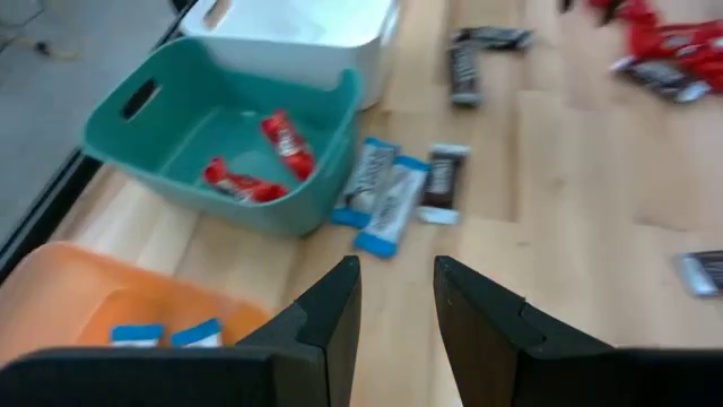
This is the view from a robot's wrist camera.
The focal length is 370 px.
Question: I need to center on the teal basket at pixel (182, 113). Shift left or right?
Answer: left

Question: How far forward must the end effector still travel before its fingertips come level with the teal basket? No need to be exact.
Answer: roughly 27 centimeters

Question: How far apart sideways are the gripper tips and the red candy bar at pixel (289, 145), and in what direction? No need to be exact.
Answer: left: 8 centimeters

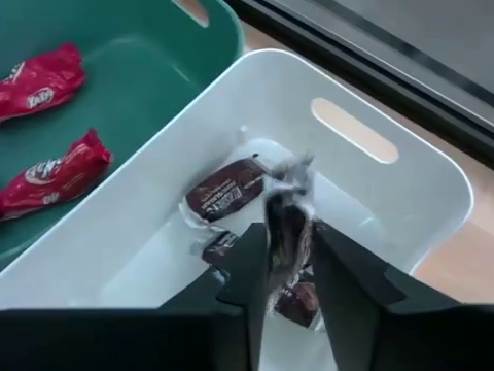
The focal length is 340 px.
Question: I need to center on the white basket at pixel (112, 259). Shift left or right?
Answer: left

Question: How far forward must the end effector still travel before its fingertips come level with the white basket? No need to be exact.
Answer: roughly 7 centimeters

